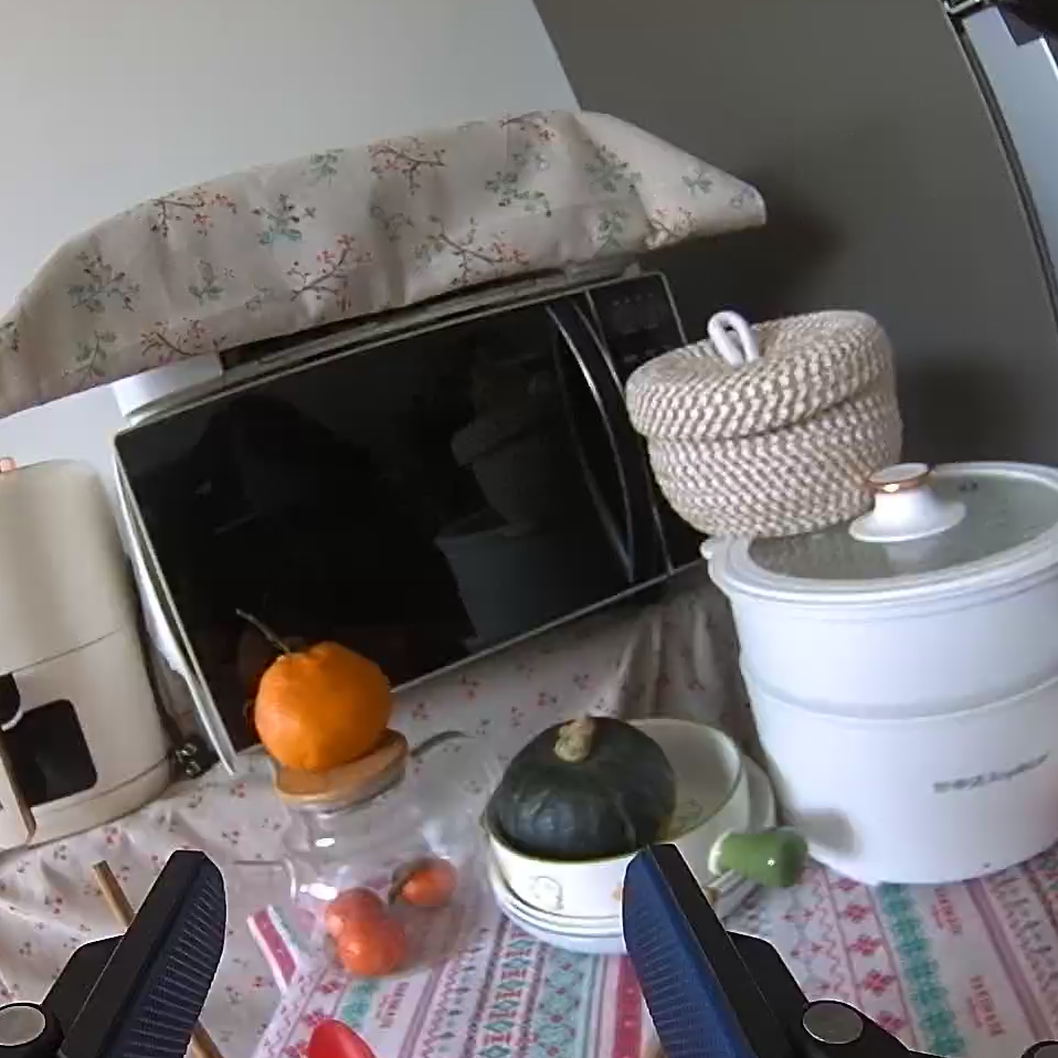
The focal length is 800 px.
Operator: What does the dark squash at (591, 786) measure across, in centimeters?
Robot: 10.2 cm.
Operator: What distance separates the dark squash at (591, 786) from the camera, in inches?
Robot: 16.7 in.
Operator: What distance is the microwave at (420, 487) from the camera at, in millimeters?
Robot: 593 mm.
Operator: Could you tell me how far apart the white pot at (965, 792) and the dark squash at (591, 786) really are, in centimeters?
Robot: 20.3 cm.
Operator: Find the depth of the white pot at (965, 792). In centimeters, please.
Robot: 32.9 cm.
